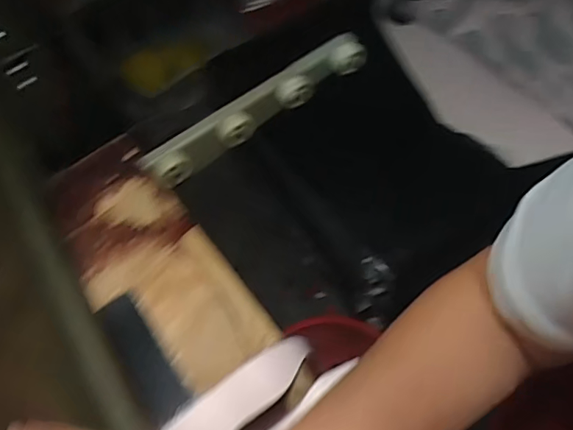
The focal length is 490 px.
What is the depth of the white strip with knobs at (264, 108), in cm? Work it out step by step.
Opposite edges: (151, 175), (362, 44)
True span ≈ 36.6 cm
Apparent span = √((362 − 151)² + (175 − 44)²) = 248 px
Depth = focal length × true span / apparent span = 490 × 36.6 / 248 = 72.3 cm
